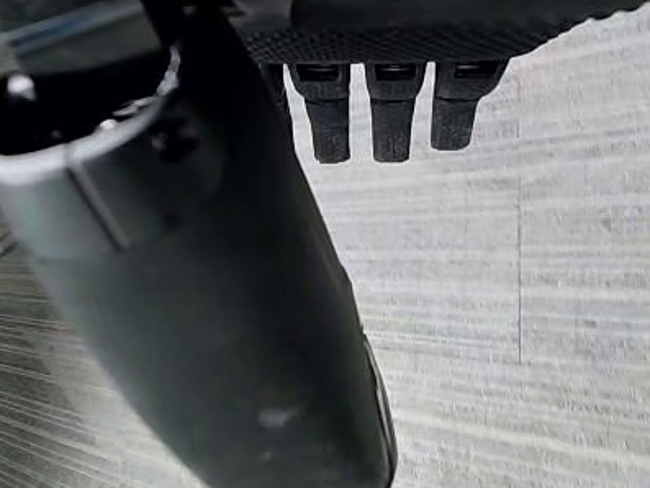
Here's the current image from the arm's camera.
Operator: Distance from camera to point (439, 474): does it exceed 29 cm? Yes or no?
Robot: Yes.
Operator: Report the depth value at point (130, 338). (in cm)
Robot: About 6.5 cm.
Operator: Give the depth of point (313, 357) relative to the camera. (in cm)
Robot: About 7.5 cm.
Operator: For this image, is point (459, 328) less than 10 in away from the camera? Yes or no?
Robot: No.
